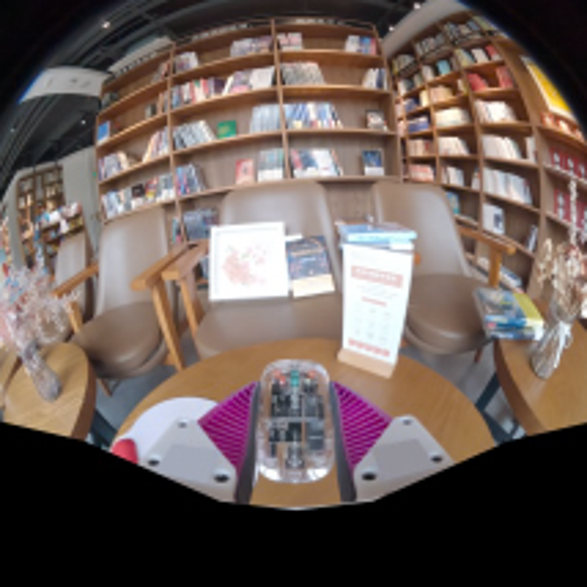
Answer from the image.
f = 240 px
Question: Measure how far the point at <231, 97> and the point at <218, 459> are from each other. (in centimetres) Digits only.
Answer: 202

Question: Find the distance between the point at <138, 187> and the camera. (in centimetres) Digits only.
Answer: 163

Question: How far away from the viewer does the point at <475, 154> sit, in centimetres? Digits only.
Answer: 164

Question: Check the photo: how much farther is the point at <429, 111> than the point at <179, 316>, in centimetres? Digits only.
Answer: 101

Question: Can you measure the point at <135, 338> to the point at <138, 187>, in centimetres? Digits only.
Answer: 165

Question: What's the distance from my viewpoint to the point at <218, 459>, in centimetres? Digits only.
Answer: 7

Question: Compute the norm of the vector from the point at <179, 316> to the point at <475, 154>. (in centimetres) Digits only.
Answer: 300

